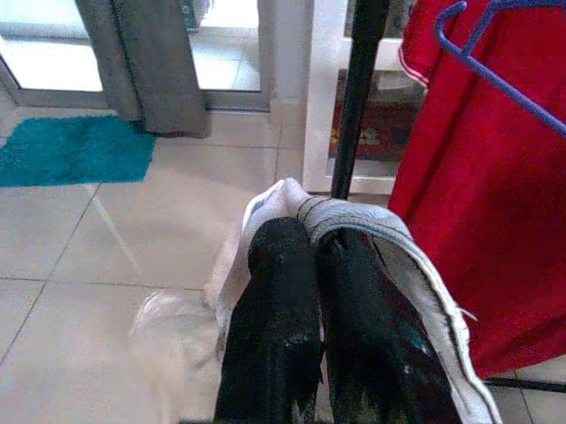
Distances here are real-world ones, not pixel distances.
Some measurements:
Say how far the spot at pixel column 511, row 321 is from the spot at pixel column 33, row 397.
899 mm
Say how far the spot at pixel column 522, row 339 is from the spot at pixel column 310, row 117.
577 mm
Say how far the spot at pixel column 17, row 69 is from the spot at pixel column 102, row 195.
622 mm
depth of the spot at pixel column 102, row 195
1048 mm
How far away does the spot at pixel column 17, row 69 sit from the point where this was shot?
1225 mm
In terms of distance to the camera, which is greater: the spot at pixel column 33, row 397 or the spot at pixel column 511, row 321?
The spot at pixel column 33, row 397
I'd like the distance from the camera to the spot at pixel column 522, row 339.
489 mm
Nearer to camera: the spot at pixel column 552, row 346, or the spot at pixel column 310, row 117?
The spot at pixel column 552, row 346
